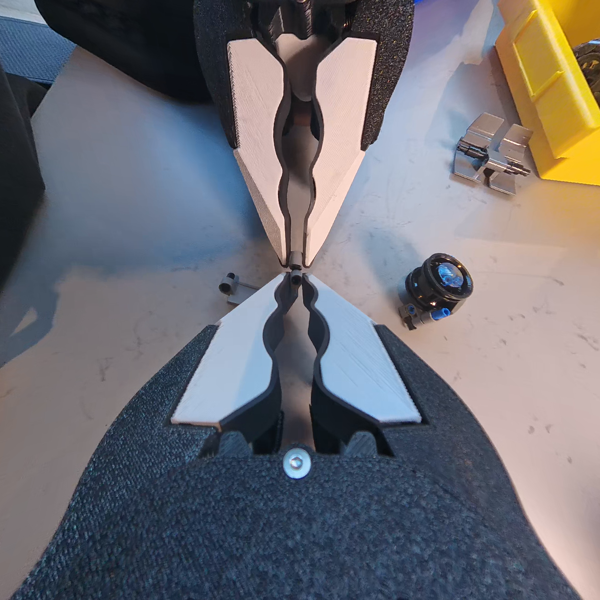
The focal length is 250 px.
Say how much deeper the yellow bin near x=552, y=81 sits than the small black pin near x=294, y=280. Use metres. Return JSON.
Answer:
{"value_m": 0.056}
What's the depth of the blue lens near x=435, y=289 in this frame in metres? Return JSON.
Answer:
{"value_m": 0.139}
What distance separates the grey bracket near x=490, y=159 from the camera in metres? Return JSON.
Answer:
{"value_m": 0.204}
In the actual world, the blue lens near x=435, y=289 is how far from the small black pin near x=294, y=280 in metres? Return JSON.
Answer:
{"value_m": 0.078}
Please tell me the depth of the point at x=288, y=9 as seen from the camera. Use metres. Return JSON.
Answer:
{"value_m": 0.107}
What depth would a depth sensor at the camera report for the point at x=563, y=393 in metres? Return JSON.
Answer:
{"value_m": 0.167}
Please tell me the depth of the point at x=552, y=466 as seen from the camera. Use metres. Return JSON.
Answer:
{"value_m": 0.152}
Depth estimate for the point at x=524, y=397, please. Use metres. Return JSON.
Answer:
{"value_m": 0.163}
